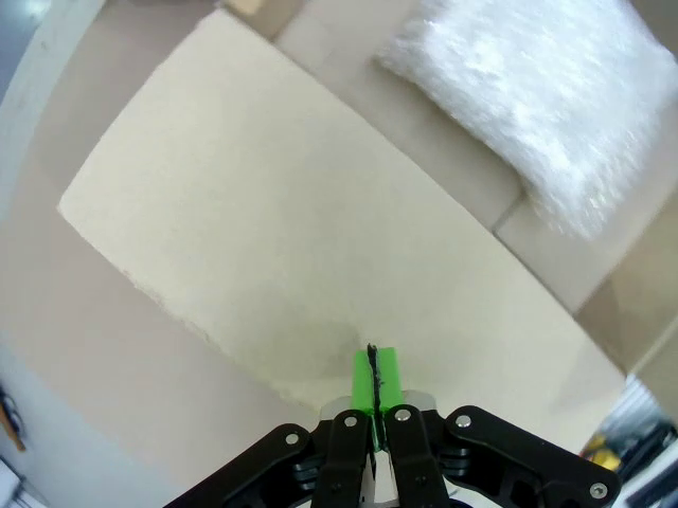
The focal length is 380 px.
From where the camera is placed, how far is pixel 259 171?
15.7 cm

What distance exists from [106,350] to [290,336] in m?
0.29

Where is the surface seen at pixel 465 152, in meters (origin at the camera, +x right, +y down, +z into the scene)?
(0.094, -0.078, 0.265)

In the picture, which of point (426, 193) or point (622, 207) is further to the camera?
point (622, 207)

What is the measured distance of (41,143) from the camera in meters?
0.28

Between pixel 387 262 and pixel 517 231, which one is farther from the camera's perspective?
pixel 517 231

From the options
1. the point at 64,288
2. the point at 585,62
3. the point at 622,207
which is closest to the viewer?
the point at 585,62

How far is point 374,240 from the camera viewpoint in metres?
0.17

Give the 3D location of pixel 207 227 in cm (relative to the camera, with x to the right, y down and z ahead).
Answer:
(-5.5, -1.3, 15.6)

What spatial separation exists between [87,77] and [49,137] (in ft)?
0.23

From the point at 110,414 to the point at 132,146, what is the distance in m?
0.38

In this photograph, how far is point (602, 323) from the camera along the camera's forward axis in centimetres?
26.5

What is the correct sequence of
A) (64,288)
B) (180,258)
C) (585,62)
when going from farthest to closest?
(64,288) > (585,62) > (180,258)

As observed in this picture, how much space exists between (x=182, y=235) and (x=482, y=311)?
0.470ft

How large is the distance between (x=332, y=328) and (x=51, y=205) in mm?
313

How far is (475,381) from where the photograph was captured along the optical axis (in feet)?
0.59

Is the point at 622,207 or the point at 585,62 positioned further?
the point at 622,207

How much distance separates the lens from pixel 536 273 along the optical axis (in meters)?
0.29

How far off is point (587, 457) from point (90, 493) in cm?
84.3

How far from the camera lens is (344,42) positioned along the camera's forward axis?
0.801 feet

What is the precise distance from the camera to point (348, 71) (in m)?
0.25

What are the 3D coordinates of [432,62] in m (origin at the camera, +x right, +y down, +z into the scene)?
(0.069, -0.141, 0.245)

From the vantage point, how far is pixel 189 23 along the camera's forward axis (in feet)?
0.80
